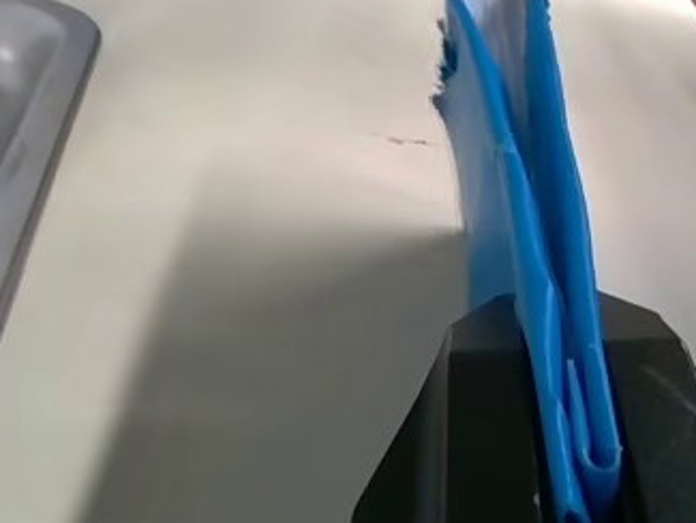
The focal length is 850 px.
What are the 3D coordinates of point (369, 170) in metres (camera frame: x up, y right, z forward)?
(0.029, 0.008, 0.270)

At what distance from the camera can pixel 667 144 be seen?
0.304 metres

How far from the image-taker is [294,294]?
0.213 m

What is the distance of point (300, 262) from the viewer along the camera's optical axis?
0.739 feet

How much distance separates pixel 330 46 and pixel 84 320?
0.652 feet

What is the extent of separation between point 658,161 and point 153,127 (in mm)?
175

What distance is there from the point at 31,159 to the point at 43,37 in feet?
0.303

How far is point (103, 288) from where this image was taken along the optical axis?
0.707 ft

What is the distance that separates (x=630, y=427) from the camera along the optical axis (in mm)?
63

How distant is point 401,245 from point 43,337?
9.1 centimetres

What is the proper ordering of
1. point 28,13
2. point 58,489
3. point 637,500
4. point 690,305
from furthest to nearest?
point 28,13, point 690,305, point 58,489, point 637,500

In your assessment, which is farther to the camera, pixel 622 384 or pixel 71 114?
pixel 71 114

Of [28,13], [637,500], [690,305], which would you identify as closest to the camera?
[637,500]

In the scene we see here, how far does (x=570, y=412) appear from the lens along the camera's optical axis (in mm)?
65

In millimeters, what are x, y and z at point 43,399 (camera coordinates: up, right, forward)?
(-28, -61, 184)

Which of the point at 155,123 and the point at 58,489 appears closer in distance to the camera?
the point at 58,489

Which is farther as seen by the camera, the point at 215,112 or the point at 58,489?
the point at 215,112

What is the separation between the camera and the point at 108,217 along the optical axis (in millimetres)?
243

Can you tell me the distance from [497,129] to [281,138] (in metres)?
0.200

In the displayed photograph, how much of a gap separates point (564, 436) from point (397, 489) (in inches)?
0.53

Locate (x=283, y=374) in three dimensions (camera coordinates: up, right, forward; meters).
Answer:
(-0.024, -0.013, 0.188)

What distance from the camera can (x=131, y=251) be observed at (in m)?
0.229

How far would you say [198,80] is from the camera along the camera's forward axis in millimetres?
326
